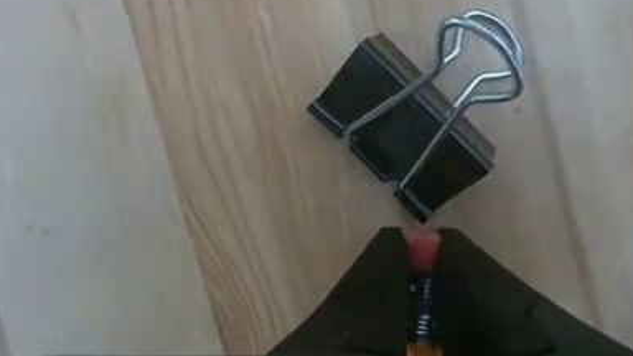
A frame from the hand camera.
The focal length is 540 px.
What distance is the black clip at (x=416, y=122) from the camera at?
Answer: 9.5 centimetres.
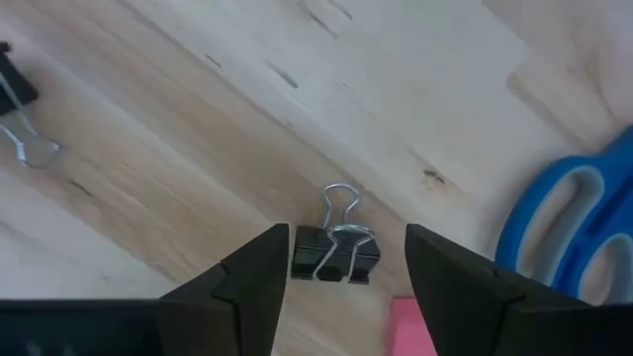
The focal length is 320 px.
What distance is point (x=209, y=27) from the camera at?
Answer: 12.6 centimetres.
